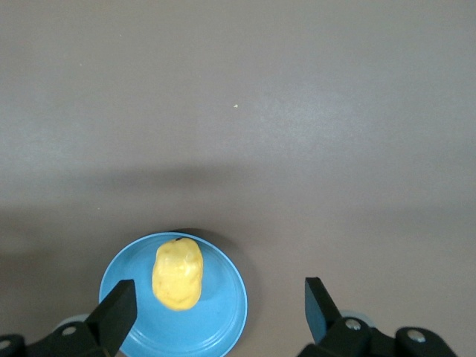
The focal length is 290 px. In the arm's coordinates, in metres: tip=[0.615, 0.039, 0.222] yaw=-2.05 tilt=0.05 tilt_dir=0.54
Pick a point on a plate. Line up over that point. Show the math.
Plate: pixel (224, 313)
Going straight down, the gripper lands at: (237, 209)
Gap right in the image ≈ -0.019 m
Gap up in the image ≈ -0.143 m
Image right, in the arm's axes = (cos(yaw), sin(yaw)) = (cos(-2.05), sin(-2.05)) = (-0.461, -0.887)
Image up, in the arm's axes = (-sin(yaw), cos(yaw)) = (0.887, -0.461)
Move = gap right × image right + gap up × image up = -0.019 × (-0.461, -0.887) + (-0.143) × (0.887, -0.461) = (-0.118, 0.083) m
Target = tip + move = (0.615, 0.039) + (-0.118, 0.083) = (0.497, 0.122) m
Distance to move = √((-0.118)² + 0.083²) = 0.144 m
Lined up before the move (within 0.02 m)? 0.144 ≥ 0.02, so no
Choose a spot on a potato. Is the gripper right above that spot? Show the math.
Potato: pixel (179, 274)
Going straight down, the gripper lands at: (237, 209)
Gap right in the image ≈ -0.067 m
Gap up in the image ≈ -0.066 m
Image right, in the arm's axes = (cos(yaw), sin(yaw)) = (cos(-2.05), sin(-2.05)) = (-0.461, -0.887)
Image up, in the arm's axes = (-sin(yaw), cos(yaw)) = (0.887, -0.461)
Move = gap right × image right + gap up × image up = -0.067 × (-0.461, -0.887) + (-0.066) × (0.887, -0.461) = (-0.028, 0.090) m
Target = tip + move = (0.615, 0.039) + (-0.028, 0.090) = (0.587, 0.129) m
Distance to move = √((-0.028)² + 0.090²) = 0.094 m
Lined up (within 0.02 m)? 0.094 ≥ 0.02, so no
